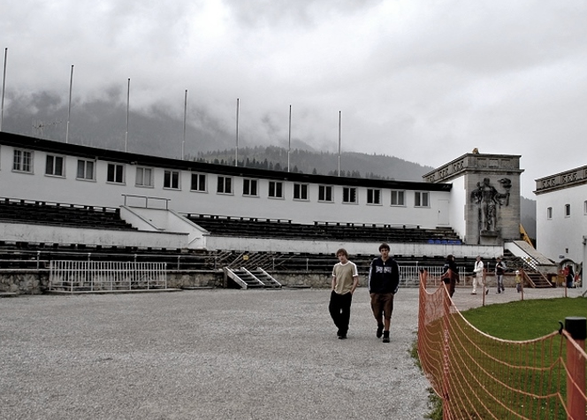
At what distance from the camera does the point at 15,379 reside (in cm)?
682

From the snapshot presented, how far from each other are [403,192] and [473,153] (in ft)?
20.8

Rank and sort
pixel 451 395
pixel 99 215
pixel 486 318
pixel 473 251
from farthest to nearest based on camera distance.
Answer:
pixel 473 251
pixel 99 215
pixel 486 318
pixel 451 395

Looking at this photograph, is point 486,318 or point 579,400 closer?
point 579,400

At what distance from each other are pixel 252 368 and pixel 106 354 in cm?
250

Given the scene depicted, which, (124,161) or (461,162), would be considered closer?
(124,161)

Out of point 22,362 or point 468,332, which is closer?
point 22,362

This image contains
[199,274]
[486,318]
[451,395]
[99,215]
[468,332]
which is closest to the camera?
[451,395]

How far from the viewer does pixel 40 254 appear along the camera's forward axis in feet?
71.4

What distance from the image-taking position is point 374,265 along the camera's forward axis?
1069cm

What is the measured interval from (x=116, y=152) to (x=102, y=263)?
636 inches

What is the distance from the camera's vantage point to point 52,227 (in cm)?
2630

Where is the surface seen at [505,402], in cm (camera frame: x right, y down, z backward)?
(242, 220, -622)

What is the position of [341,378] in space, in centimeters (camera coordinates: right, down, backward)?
(65, 229, -737)

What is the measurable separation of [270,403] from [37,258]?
57.1 ft

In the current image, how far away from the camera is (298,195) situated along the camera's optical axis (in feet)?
141

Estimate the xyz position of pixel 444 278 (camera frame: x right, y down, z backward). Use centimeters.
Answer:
(559, 256, -2028)

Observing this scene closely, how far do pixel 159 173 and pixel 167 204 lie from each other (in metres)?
2.31

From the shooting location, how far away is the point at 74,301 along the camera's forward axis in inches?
669

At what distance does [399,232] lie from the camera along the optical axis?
44.2 meters

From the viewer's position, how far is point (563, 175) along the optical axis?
50.0m

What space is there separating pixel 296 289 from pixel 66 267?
1045 centimetres

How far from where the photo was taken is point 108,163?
118ft
